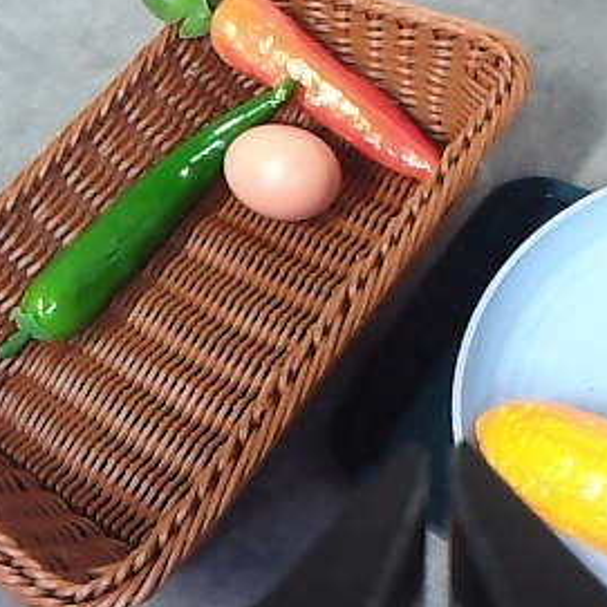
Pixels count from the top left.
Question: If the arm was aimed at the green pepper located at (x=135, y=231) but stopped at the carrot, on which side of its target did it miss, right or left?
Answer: Right.

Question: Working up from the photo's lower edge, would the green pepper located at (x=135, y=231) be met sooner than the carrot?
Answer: Yes.

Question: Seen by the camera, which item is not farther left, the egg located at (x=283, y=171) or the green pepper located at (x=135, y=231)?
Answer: The egg.

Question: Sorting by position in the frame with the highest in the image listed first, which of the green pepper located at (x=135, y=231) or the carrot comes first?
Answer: The carrot.

